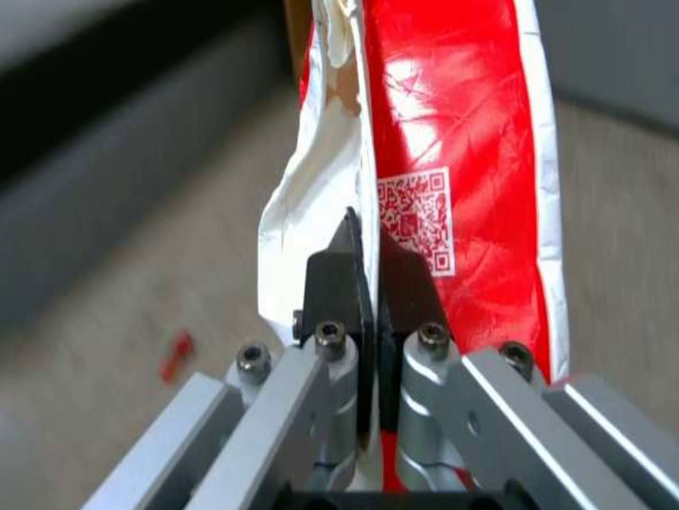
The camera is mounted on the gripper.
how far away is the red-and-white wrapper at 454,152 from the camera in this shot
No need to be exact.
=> 6 in.
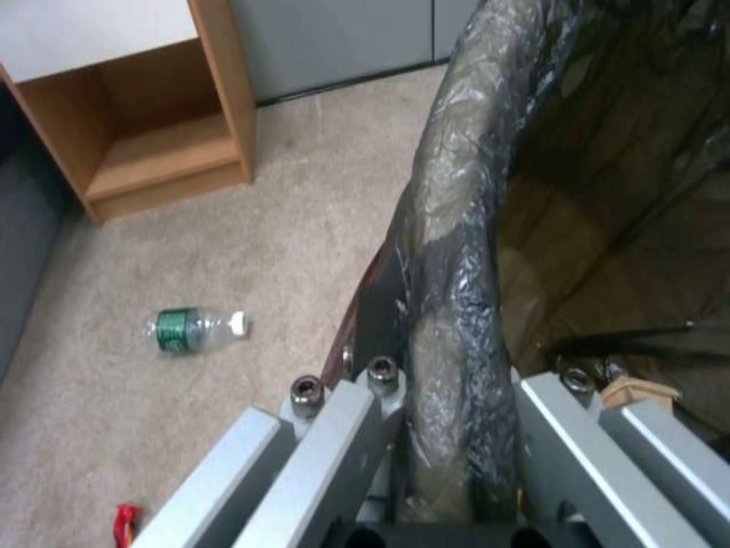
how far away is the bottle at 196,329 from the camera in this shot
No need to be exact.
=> 25 in.
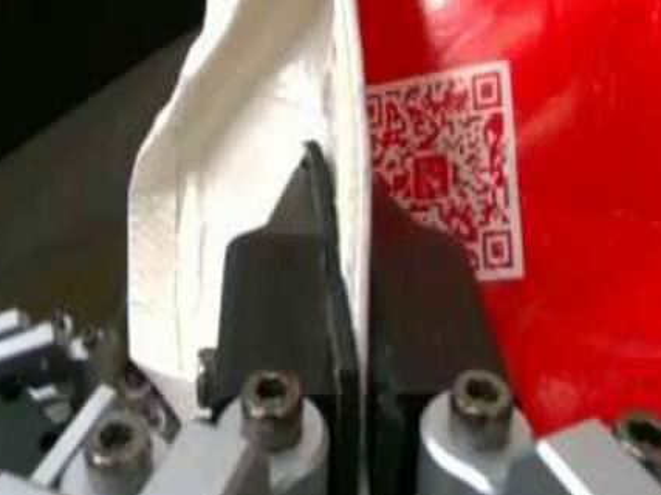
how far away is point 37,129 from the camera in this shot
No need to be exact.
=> 25 in.
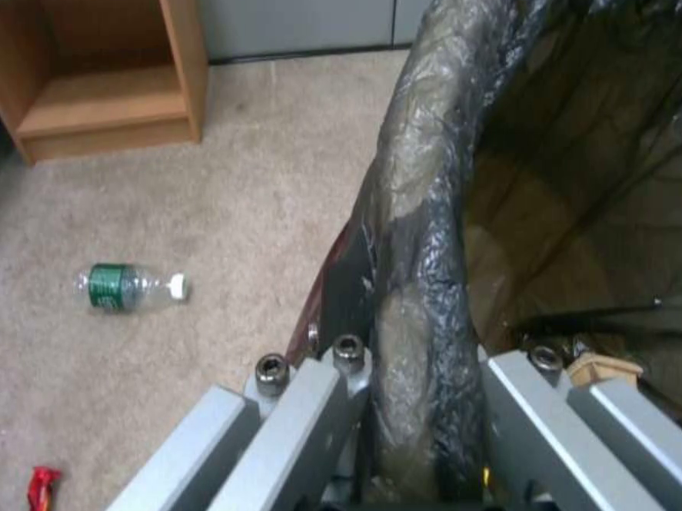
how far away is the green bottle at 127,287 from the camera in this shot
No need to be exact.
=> 23 in.
